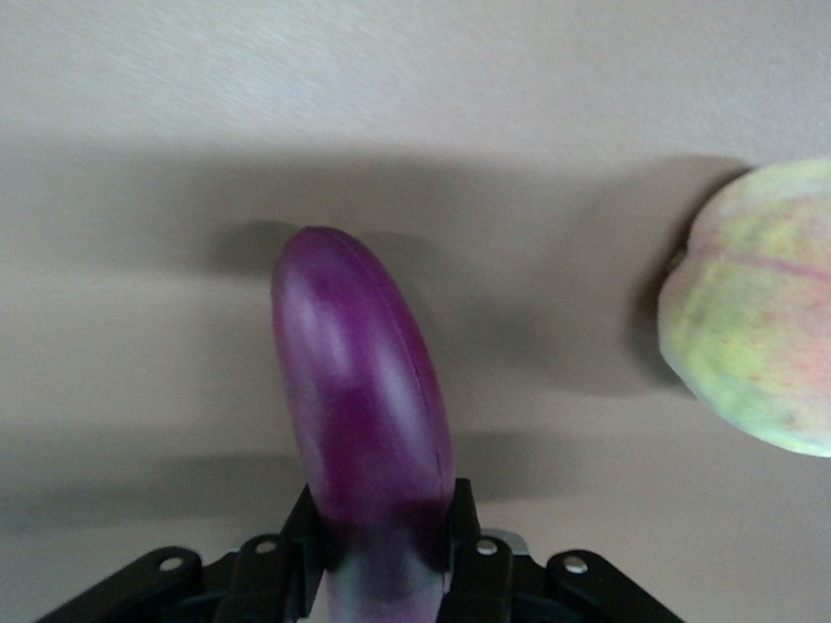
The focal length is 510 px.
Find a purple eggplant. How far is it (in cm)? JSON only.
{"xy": [359, 377], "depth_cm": 10.8}
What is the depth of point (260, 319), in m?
0.141
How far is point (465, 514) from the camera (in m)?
0.135
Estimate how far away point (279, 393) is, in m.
0.150
